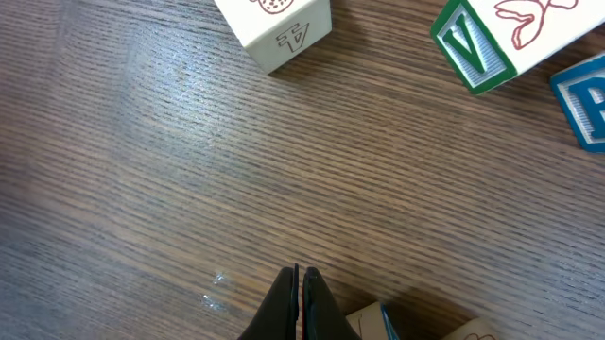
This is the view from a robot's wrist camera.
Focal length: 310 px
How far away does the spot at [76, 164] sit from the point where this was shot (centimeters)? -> Close to 13.3 cm.
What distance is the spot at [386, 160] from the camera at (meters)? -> Approximately 0.115 m.
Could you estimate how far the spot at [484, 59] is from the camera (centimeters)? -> Roughly 9.0 cm from the viewpoint.
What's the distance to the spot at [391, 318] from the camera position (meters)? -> Around 0.116 m.
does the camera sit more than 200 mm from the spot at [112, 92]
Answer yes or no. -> No.
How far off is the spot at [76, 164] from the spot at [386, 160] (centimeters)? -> Close to 13.2 cm.
